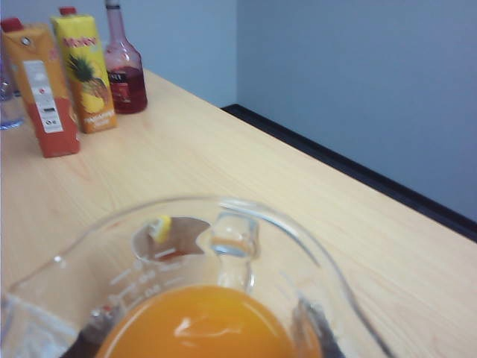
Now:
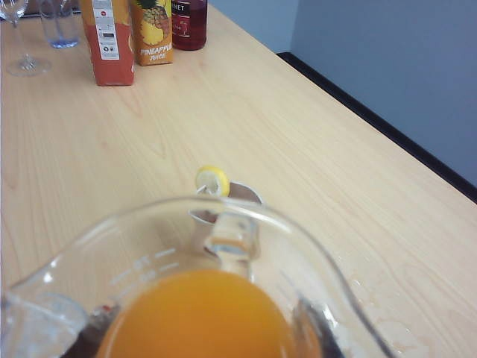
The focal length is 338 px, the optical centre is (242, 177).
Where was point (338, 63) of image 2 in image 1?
[282, 106]
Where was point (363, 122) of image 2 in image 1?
[299, 153]
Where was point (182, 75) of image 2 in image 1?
[127, 136]
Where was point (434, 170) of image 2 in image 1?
[387, 189]
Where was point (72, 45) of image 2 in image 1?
[17, 124]
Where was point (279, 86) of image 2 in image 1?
[220, 133]
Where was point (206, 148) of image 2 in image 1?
[155, 198]
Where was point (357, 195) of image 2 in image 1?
[301, 217]
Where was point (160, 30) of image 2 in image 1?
[100, 99]
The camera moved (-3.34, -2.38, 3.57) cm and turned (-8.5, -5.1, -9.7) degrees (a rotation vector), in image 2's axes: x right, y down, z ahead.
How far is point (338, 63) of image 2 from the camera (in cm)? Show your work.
In image 1: (282, 106)
Lens distortion: small
Without the rotation = (282, 106) rotated by (8.5, 5.1, 9.7) degrees = (332, 61)
Parallax in x = 332 - 338 = -6 px, too small to triangulate
Depth by eye: about 222.4 cm
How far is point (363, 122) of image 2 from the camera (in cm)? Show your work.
In image 1: (299, 153)
Lens distortion: small
Without the rotation = (299, 153) rotated by (8.5, 5.1, 9.7) degrees = (340, 114)
Parallax in x = 340 - 363 = -23 px
Pixels from centre = 340 - 242 = 98 px
Depth = (focal length * move right - pixels from centre * move ahead) / parallax = (338 * (-3.34) - 98 * 3.57) / (-23) = (-1128.92 - 349.86) / (-23) = -1478.78 / (-23) = 64.3 cm
